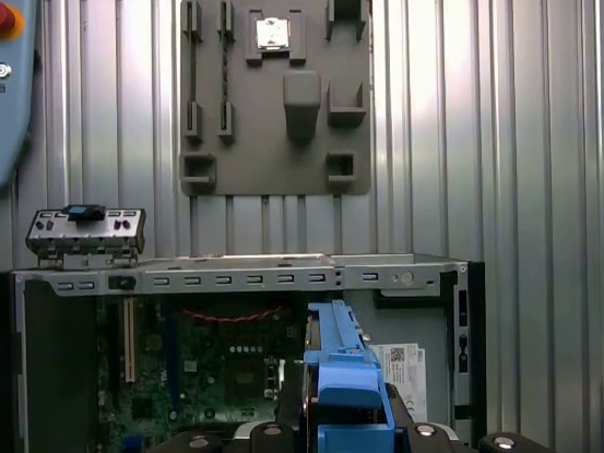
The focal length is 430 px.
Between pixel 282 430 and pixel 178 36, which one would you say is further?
pixel 178 36

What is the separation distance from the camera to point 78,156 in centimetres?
48.0

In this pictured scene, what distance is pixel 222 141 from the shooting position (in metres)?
0.471

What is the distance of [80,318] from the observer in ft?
1.379

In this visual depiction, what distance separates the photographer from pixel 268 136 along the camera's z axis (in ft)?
1.549

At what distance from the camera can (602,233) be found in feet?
1.553

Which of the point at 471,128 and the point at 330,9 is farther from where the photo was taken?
the point at 471,128

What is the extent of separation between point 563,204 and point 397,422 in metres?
0.452

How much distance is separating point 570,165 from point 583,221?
64 mm

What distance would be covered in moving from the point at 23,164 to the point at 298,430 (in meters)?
0.493

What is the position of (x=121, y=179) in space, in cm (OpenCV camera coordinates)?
(-19.8, -5.2, 47.9)

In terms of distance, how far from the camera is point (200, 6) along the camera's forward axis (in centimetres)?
46.8

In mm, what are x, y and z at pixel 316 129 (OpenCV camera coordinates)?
(16, -105, 469)

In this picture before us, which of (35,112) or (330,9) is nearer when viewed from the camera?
(330,9)

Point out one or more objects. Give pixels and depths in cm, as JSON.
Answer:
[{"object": "blue rail", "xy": [344, 377], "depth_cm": 12.7}]

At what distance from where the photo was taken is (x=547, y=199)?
1.558 feet

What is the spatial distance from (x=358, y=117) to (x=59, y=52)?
0.337 meters

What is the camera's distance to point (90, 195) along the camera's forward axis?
1.571ft
